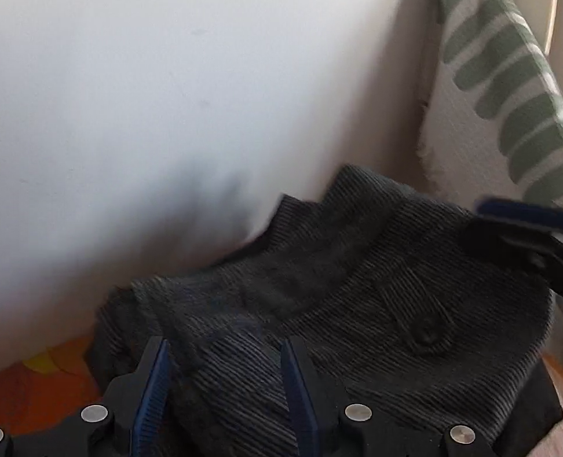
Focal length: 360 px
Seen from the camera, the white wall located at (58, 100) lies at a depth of 21.1 centimetres.
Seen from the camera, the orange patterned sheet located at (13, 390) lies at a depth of 21.4 centimetres.
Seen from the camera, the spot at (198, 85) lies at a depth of 29.7 centimetres.
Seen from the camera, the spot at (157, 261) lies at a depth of 36.1 centimetres.
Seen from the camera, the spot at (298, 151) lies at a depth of 44.3 centimetres.
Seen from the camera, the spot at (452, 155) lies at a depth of 44.4 centimetres.
